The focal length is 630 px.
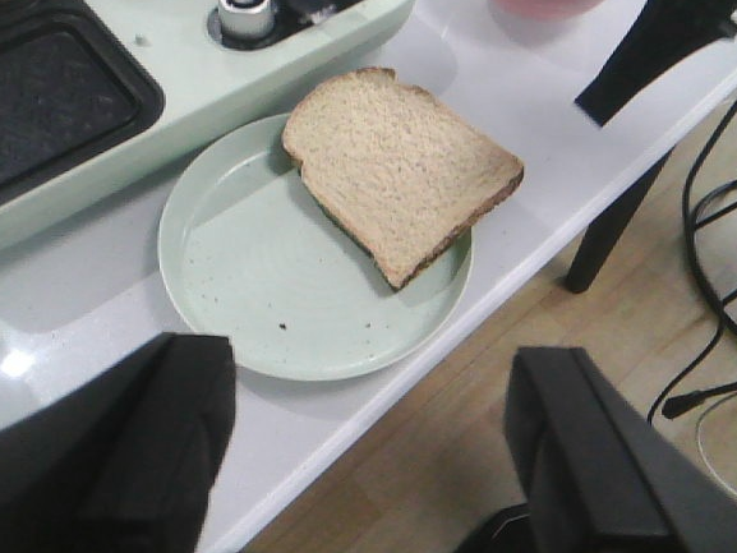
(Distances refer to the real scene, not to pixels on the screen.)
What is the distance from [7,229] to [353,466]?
84.3 centimetres

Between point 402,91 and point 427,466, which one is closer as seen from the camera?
point 402,91

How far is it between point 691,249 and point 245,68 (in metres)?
1.208

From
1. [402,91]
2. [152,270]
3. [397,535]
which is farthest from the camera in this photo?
[397,535]

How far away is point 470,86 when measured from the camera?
1.555ft

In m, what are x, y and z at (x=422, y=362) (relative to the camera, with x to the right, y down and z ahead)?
(0.031, 0.049, 0.362)

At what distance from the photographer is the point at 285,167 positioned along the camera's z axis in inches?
16.57

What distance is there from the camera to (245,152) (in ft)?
1.362

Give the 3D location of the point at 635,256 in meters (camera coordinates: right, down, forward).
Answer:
(0.563, -0.044, 1.325)

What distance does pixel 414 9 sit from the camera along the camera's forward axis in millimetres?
511

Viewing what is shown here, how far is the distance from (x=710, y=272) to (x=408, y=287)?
117.3 centimetres

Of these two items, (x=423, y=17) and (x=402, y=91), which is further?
(x=423, y=17)

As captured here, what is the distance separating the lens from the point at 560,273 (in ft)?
4.255

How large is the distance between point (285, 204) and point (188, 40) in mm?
118

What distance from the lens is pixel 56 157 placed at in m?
0.340

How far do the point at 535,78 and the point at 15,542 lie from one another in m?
0.480

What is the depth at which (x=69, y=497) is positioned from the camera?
0.251ft

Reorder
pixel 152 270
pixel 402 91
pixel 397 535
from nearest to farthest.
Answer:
pixel 152 270
pixel 402 91
pixel 397 535

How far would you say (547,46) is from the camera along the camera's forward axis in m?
0.497

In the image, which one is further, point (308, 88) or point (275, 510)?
point (308, 88)

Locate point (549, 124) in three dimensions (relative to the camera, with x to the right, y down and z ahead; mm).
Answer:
(134, -112, 459)

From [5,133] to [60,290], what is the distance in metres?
0.092

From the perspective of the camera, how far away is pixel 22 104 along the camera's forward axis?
0.360m
